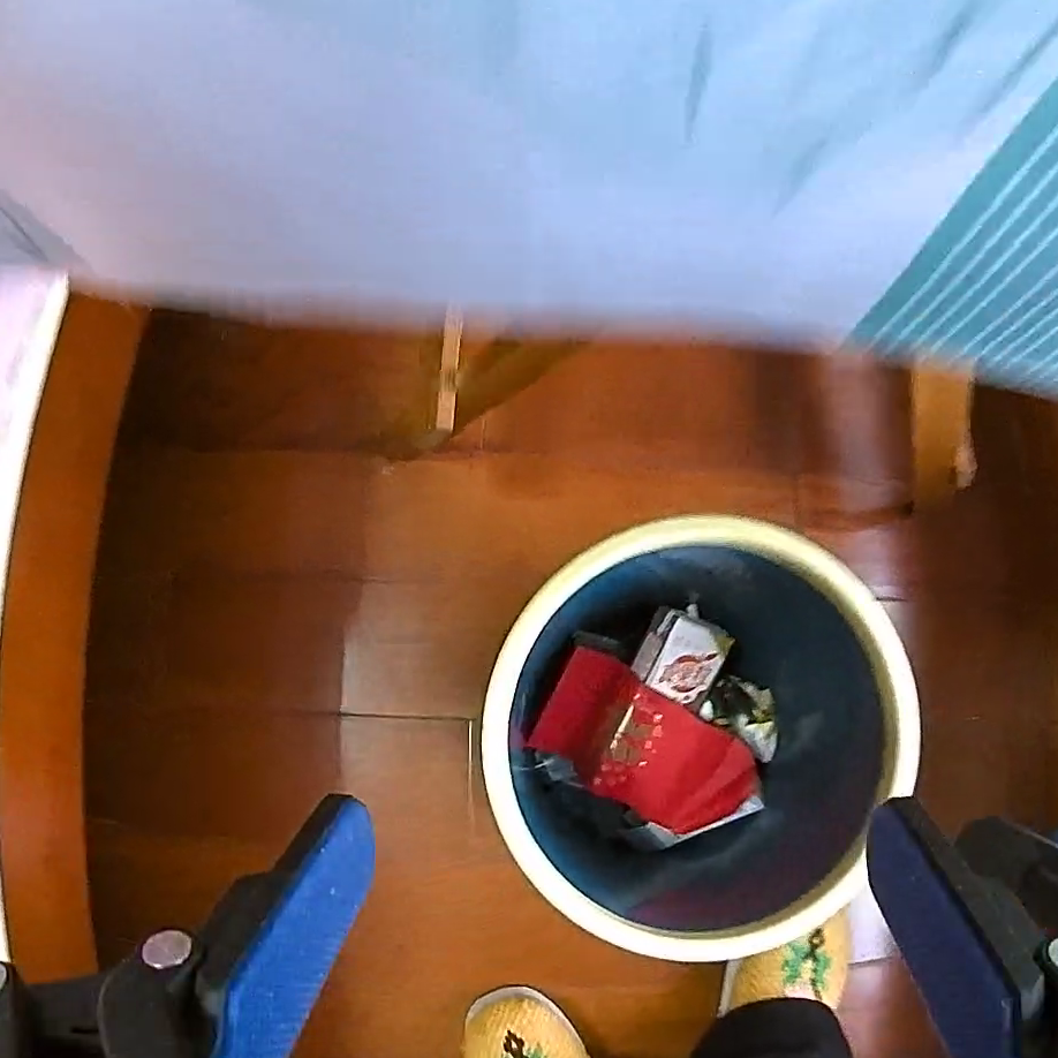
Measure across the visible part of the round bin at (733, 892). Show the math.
Real span ≈ 24.3 cm
Opposite edges: (596, 935), (800, 536)
Span in pixels = sqrt((800 - 596)^2 + (935 - 536)^2) = 448 px
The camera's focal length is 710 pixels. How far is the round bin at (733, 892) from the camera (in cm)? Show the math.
Distance from the camera = focal length * real span / span in pixels = 710 * 24.3 / 448 = 38.5 cm
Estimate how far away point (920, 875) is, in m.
0.092
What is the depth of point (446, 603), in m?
0.607
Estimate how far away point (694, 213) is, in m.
0.072
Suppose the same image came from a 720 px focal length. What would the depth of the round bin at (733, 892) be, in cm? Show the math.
Distance from the camera = focal length * real span / span in pixels = 720 * 24.3 / 448 = 39.1 cm
